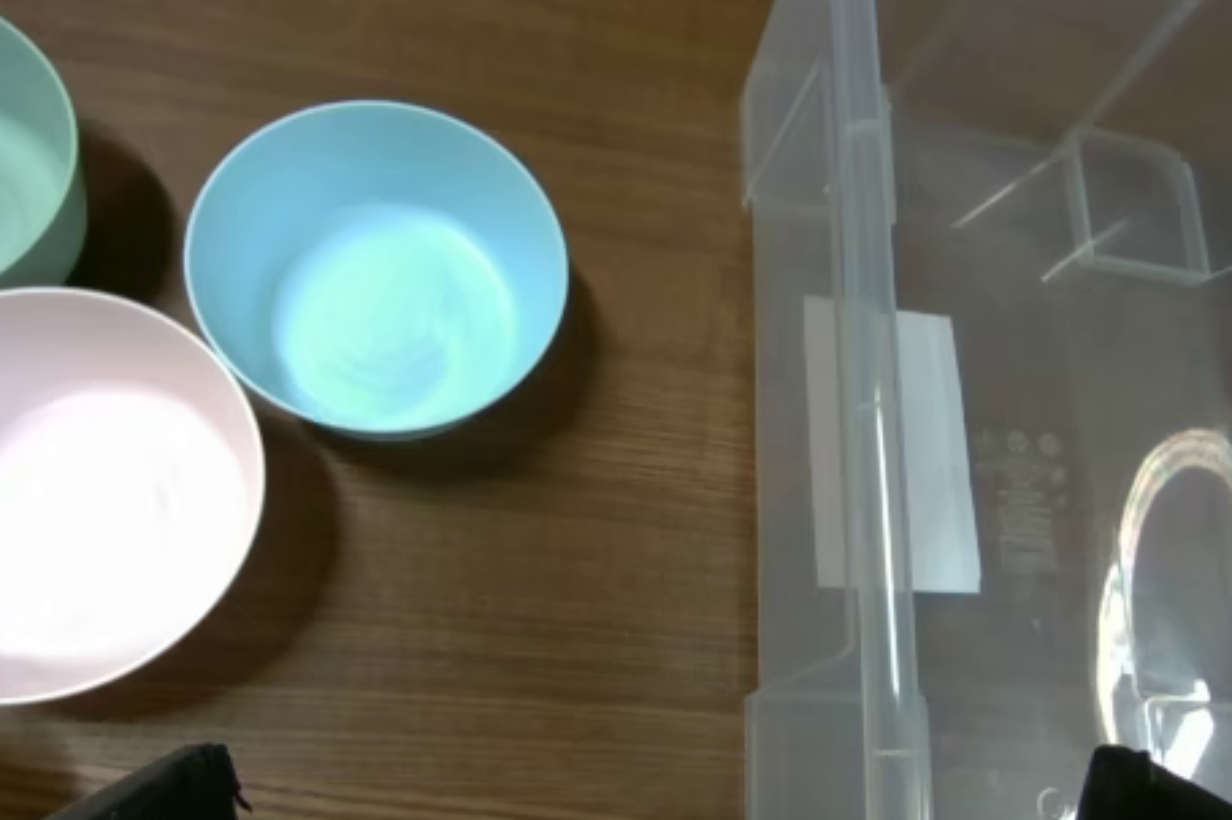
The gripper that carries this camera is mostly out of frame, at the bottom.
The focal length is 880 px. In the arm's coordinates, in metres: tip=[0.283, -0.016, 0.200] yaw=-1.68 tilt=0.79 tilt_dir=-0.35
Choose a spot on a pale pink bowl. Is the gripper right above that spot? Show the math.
Pale pink bowl: at (31, 450)
Where the gripper would land: (509, 761)
Error right in the image ≈ -0.159 m
Error up in the image ≈ 0.094 m
Image right, in the arm's axes = (cos(yaw), sin(yaw)) = (cos(-1.68), sin(-1.68)) = (-0.109, -0.994)
Image up, in the arm's axes = (-sin(yaw), cos(yaw)) = (0.994, -0.109)
Move = error right × image right + error up × image up = -0.159 × (-0.109, -0.994) + 0.094 × (0.994, -0.109) = (0.111, 0.148) m
New position = tip + move = (0.283, -0.016) + (0.111, 0.148) = (0.394, 0.132) m
Distance to move = √(0.111² + 0.148²) = 0.185 m
Lined up (within 0.02 m)? 0.185 ≥ 0.02, so no
